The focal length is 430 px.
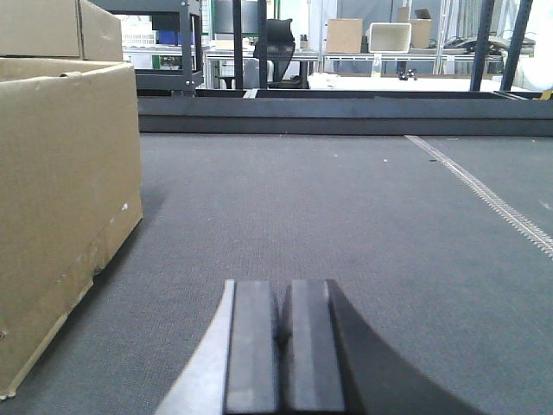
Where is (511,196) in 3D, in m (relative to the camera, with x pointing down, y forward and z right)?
(0.004, 0.624, 0.343)

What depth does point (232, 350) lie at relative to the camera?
0.085 metres

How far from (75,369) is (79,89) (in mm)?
215

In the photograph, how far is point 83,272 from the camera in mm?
375

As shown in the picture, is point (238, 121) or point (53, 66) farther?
point (238, 121)

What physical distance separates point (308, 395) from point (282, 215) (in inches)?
18.98

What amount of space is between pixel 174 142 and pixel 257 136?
0.170 meters

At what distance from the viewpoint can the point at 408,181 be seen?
0.677 meters

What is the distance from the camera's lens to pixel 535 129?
38.65 inches

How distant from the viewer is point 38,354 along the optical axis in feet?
1.017

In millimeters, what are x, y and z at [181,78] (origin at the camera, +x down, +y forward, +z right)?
(-423, 1567, -343)

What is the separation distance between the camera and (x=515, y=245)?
1.585ft

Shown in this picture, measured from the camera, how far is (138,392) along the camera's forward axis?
0.946 feet

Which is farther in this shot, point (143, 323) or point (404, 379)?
point (143, 323)

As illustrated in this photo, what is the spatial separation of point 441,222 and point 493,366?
0.812 feet

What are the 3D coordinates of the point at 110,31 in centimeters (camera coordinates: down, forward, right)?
(-40.7, 108.0, -41.3)

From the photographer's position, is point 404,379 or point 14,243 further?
point 14,243

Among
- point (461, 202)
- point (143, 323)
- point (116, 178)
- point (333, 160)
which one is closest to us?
point (143, 323)

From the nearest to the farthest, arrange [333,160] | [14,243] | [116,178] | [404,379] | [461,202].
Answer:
[404,379], [14,243], [116,178], [461,202], [333,160]

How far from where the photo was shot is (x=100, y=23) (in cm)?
103.3

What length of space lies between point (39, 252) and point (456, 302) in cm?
34.1

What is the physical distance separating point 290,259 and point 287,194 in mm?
187

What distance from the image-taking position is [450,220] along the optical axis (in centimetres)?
54.5
